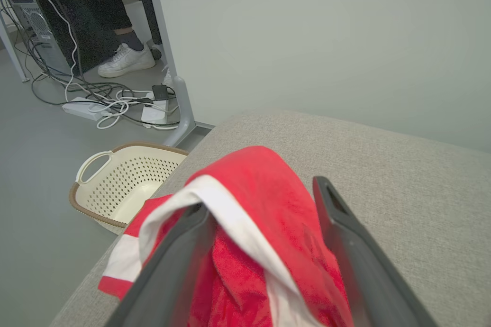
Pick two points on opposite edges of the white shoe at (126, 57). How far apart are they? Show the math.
Physical size ~ 26.6 cm
Endpoints: (100, 65), (150, 51)
Size in the image = sqrt((150 - 100)**2 + (65 - 51)**2) = 52 px
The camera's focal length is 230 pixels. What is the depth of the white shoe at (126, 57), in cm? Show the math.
Depth = focal length * physical size / size in the image = 230 * 26.6 / 52 = 117.7 cm
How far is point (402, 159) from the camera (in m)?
0.303
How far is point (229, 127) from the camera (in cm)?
36.1
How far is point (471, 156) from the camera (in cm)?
31.2
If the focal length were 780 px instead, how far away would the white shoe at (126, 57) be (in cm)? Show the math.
Depth = focal length * physical size / size in the image = 780 * 26.6 / 52 = 399.0 cm
